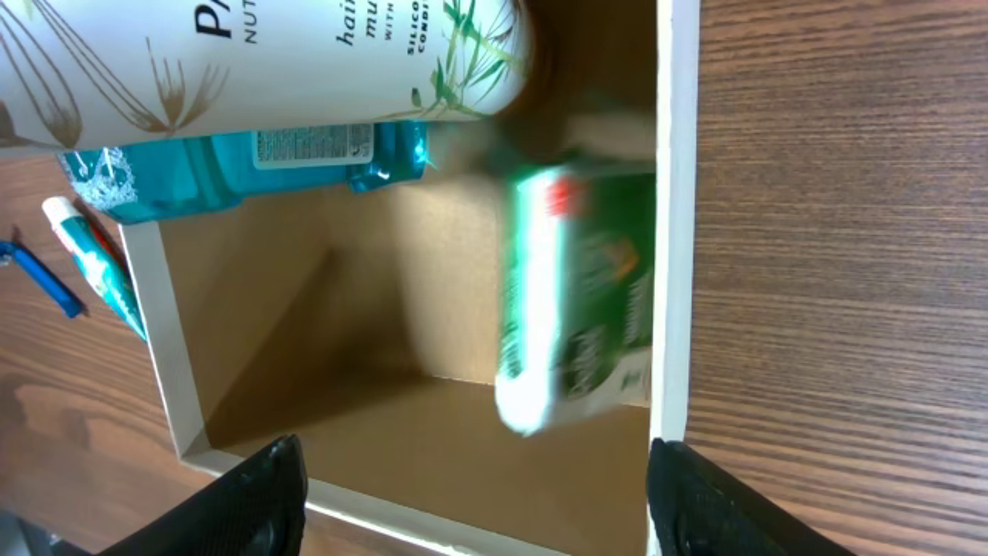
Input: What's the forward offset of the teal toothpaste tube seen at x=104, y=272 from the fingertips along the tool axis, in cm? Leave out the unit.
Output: 24.5
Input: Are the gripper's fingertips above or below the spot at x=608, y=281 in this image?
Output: below
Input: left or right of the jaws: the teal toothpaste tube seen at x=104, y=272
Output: left
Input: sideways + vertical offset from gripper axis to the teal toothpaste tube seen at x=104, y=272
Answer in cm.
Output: left: 27.3, down: 7.2
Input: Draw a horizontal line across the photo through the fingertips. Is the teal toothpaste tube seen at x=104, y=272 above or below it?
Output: above
